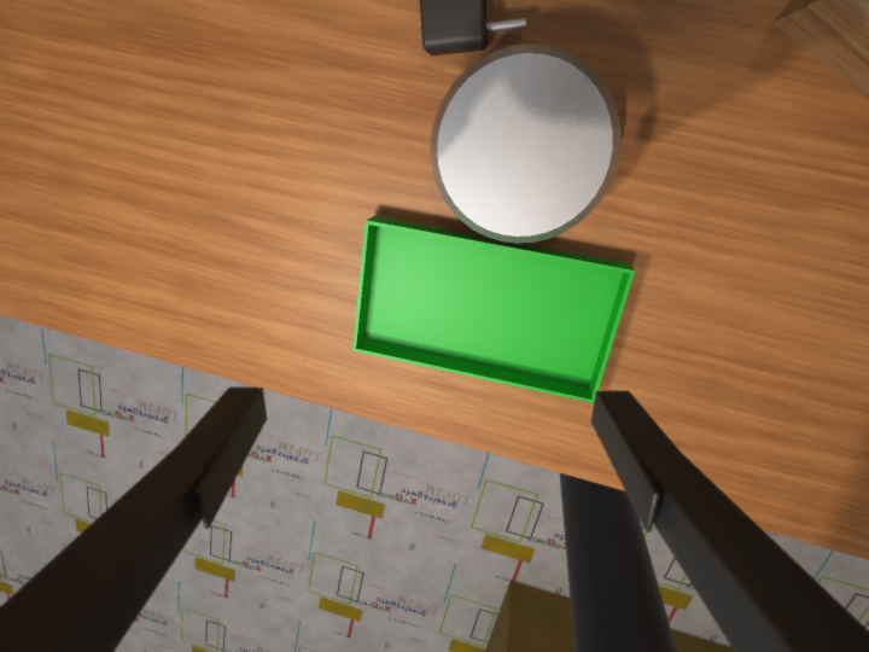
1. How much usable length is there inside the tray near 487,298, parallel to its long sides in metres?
Approx. 0.14 m.
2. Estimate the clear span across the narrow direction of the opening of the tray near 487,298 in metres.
Approx. 0.07 m.
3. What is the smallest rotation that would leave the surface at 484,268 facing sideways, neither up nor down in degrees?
Approx. 90°.
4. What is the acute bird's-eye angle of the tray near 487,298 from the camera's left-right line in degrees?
Approx. 9°.
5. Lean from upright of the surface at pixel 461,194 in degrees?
Approx. 90°.
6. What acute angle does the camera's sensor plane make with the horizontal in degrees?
Approx. 23°.
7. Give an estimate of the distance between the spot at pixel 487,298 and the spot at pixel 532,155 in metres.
Approx. 0.09 m.
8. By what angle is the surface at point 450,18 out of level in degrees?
Approx. 0°.
